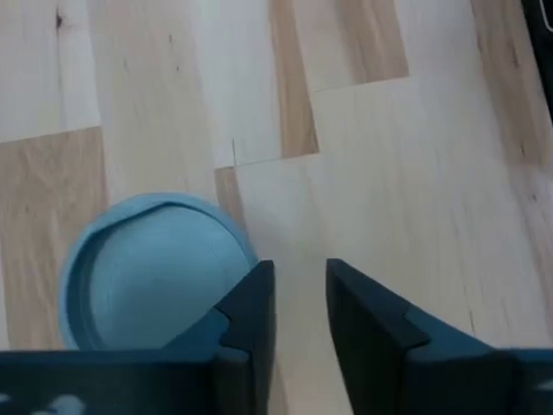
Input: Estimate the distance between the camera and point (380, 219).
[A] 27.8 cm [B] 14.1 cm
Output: B
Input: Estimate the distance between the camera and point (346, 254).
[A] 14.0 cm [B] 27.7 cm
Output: A
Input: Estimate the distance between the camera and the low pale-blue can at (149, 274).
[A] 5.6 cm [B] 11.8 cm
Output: B
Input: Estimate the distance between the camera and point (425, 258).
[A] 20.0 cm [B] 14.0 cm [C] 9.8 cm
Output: B
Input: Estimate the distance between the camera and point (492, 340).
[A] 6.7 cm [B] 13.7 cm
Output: B
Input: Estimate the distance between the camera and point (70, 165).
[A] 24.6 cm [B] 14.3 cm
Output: B
